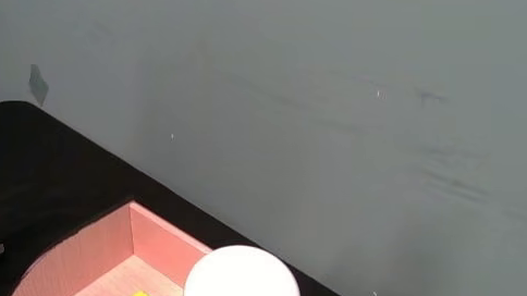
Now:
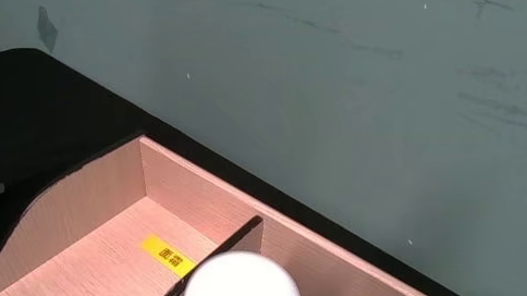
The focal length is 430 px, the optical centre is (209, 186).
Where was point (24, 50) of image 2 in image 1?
[14, 103]
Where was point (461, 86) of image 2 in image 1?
[412, 160]
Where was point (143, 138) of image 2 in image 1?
[132, 204]
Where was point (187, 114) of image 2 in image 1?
[171, 171]
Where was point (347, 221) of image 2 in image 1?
[320, 274]
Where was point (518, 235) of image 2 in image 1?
[468, 290]
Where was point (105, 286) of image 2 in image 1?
out of view
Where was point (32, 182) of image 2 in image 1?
[22, 235]
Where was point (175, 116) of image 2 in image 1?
[160, 172]
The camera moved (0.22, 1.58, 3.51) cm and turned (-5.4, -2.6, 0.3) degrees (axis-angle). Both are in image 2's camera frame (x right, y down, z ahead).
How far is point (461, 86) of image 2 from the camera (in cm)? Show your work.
In image 1: (412, 160)
Lens distortion: small
With the camera's turn undone = (412, 160) rotated by (5.4, 2.6, -0.3) degrees = (438, 117)
Disparity in y = 117 − 86 = 31 px
Pixels from centre = 117 − 186 = -69 px
Depth = (focal length × move down − pixels from centre × move ahead) ÷ disparity = (430 × 1.58 − (-69) × 3.51) ÷ 31 = (679.4 − (-242.19)) ÷ 31 = 921.59 ÷ 31 = 29.7 cm
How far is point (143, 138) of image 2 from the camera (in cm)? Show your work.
In image 1: (132, 204)
Lens distortion: small
With the camera's turn undone = (132, 204) rotated by (5.4, 2.6, -0.3) degrees = (152, 164)
Disparity in y = 164 − 138 = 26 px
Pixels from centre = 164 − 186 = -22 px
Depth = (focal length × move down − pixels from centre × move ahead) ÷ disparity = (430 × 1.58 − (-22) × 3.51) ÷ 26 = (679.4 − (-77.22)) ÷ 26 = 756.62 ÷ 26 = 29.1 cm
